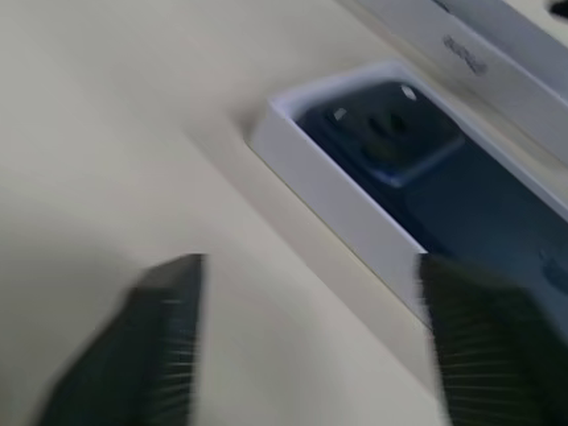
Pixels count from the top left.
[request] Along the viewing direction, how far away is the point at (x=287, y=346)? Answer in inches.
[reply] Roughly 5.0 inches from the viewpoint.
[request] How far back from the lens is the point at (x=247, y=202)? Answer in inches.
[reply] Roughly 6.3 inches.
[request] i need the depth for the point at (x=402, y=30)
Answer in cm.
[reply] The depth is 30.0 centimetres.
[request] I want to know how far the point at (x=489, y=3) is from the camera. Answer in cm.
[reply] Somewhere near 34.2 centimetres.
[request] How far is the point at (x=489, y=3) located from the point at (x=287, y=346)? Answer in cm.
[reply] roughly 30.3 centimetres
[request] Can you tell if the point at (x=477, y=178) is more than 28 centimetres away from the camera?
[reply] no
